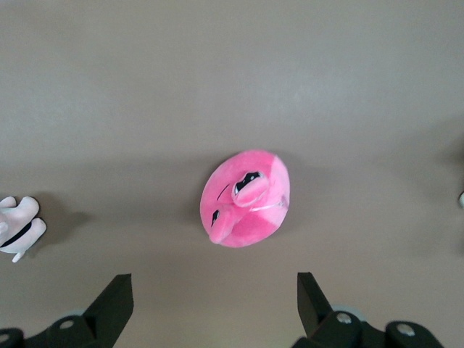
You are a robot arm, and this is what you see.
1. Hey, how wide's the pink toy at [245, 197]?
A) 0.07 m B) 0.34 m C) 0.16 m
C) 0.16 m
